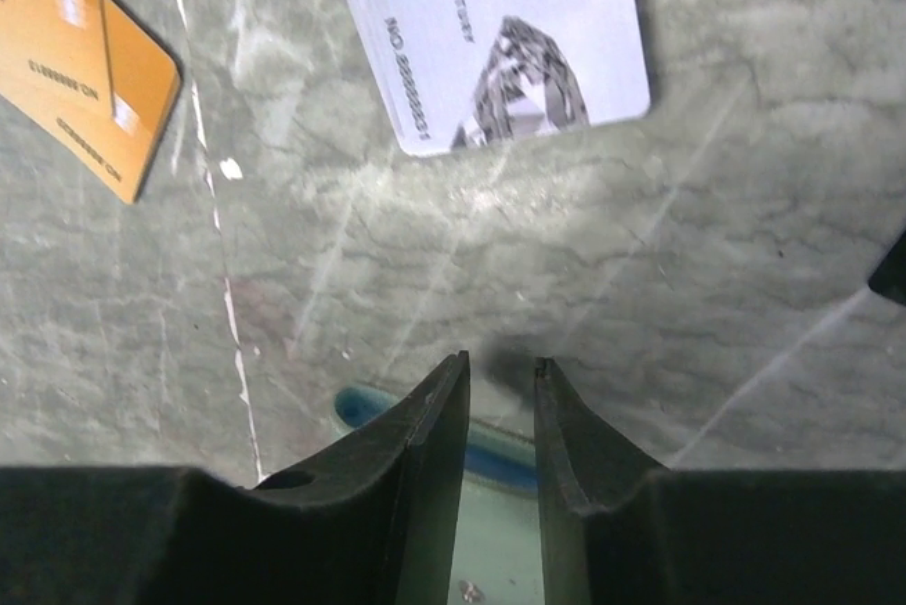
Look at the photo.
If the image centre were the origin and the x-axis pointed right, would the orange-gold card at (13, 13)'s x value be negative or positive?
=> Negative
If something struck the orange-gold card at (13, 13) on its left as seen in the photo, would the orange-gold card at (13, 13) move toward the edge or the middle of the frame?
=> The middle
